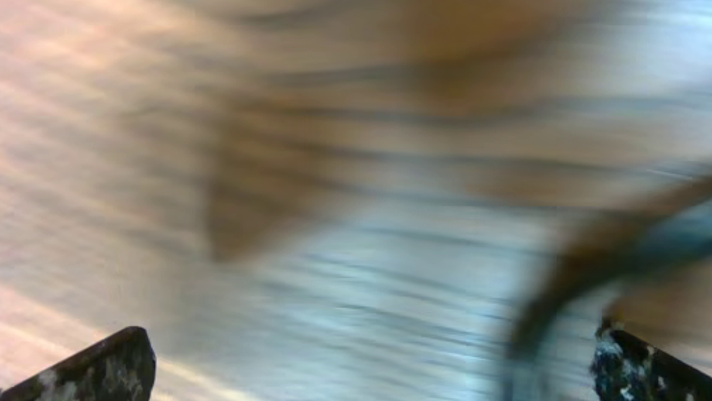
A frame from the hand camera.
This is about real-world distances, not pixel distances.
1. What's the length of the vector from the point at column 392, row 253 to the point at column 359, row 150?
Roughly 24 millimetres.
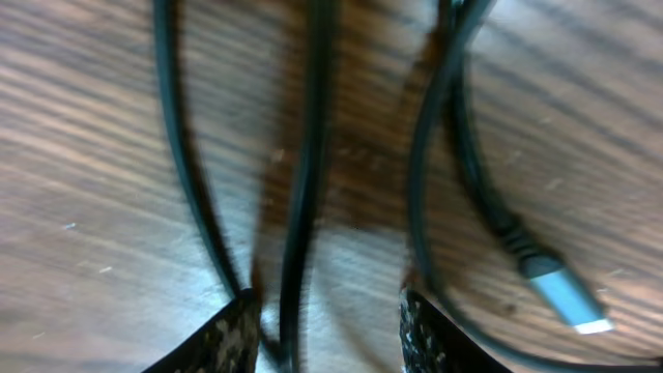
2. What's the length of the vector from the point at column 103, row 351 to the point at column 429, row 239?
Roughly 110 millimetres.
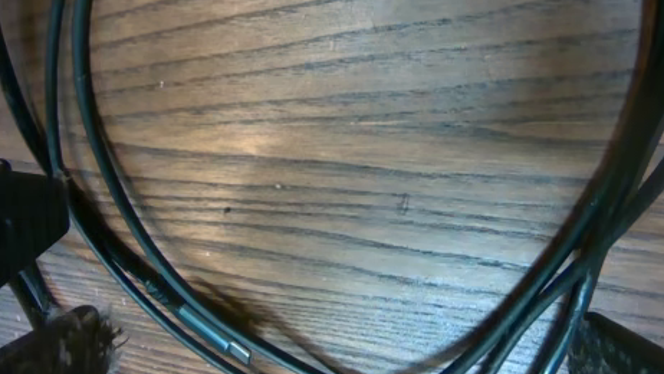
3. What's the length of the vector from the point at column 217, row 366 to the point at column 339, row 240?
Roughly 69 millimetres.
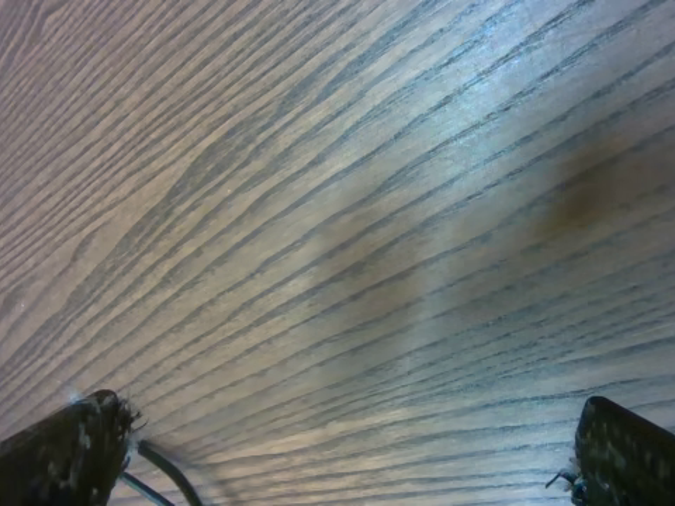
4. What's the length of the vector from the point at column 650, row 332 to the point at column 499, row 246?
Roughly 50 millimetres.
